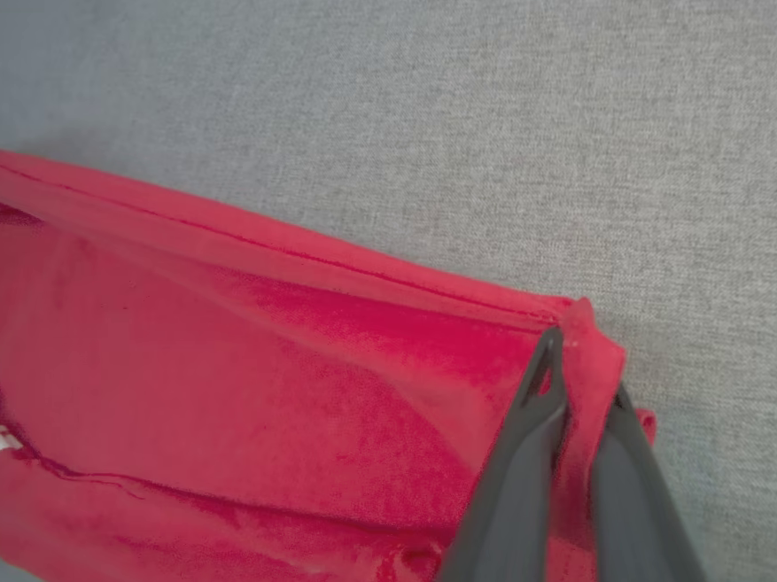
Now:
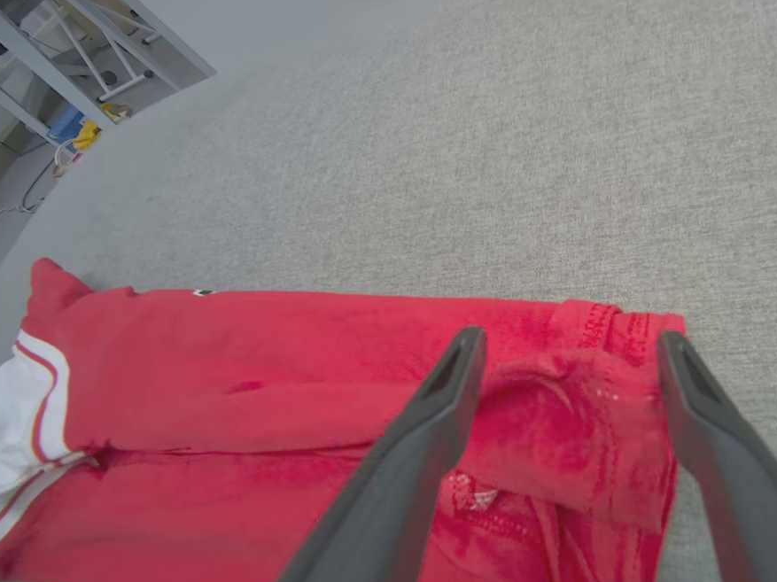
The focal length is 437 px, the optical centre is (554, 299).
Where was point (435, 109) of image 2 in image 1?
[385, 91]
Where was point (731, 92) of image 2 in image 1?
[768, 196]
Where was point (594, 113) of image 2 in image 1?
[588, 173]
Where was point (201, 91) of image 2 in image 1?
out of view
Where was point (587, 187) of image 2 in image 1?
[561, 290]
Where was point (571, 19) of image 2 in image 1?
out of view
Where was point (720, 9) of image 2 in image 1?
out of view
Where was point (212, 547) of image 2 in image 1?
out of view
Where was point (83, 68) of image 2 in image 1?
out of view
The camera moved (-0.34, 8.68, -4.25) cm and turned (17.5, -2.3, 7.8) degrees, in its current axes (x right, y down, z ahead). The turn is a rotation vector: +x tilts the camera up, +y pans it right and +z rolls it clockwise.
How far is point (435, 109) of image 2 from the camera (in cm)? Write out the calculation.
In image 1: (385, 91)
Lens distortion: small
Corrected for the turn = (385, 91) rotated by (-17.5, 2.3, -7.8) degrees = (402, 260)
Parallax in y = 260 − 109 = 151 px
Pixels from centre = 260 − 299 = -39 px
Depth = (focal length × move down − pixels from centre × move ahead) / parallax = (437 × 8.68 − (-39) × (-4.25)) / 151 = (3793.16 − 165.75) / 151 = 3627.41 / 151 = 24.0 cm
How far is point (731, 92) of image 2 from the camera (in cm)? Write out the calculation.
In image 1: (768, 196)
Lens distortion: small
Corrected for the turn = (768, 196) rotated by (-17.5, 2.3, -7.8) degrees = (776, 302)
Parallax in y = 302 − 92 = 210 px
Pixels from centre = 302 − 299 = 3 px
Depth = (focal length × move down − pixels from centre × move ahead) / parallax = (437 × 8.68 − 3 × (-4.25)) / 210 = (3793.16 − (-12.75)) / 210 = 3805.91 / 210 = 18.1 cm
